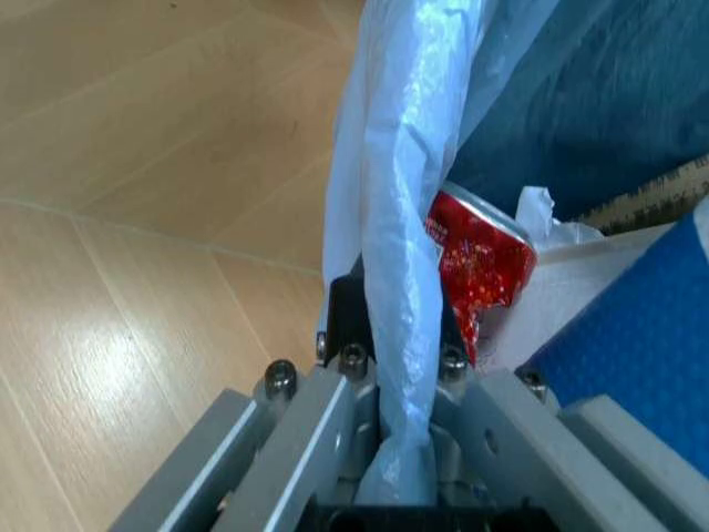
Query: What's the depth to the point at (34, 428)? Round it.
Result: 46 centimetres
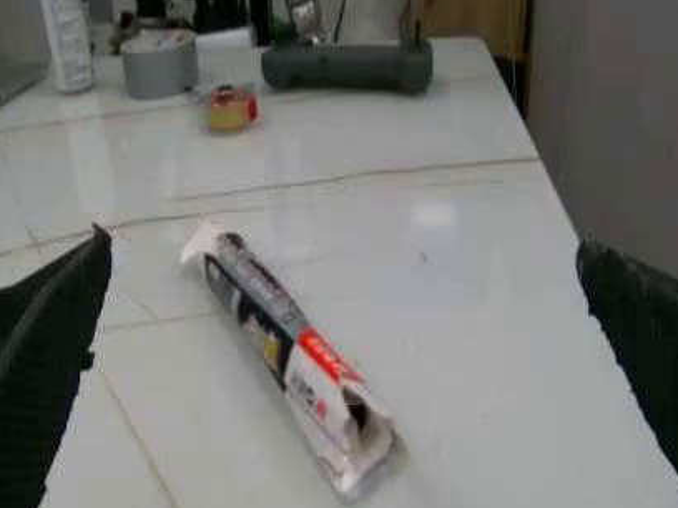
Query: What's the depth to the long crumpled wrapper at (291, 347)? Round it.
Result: 28 centimetres
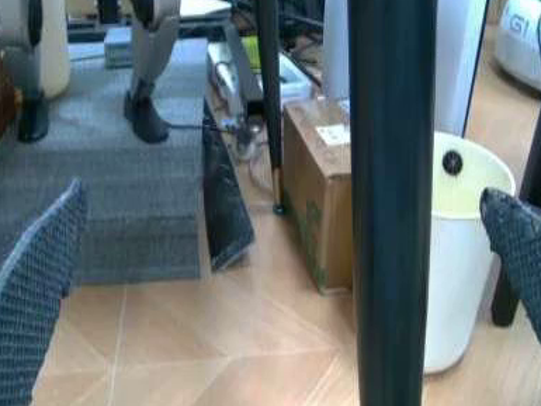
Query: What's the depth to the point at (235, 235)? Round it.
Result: 95 centimetres
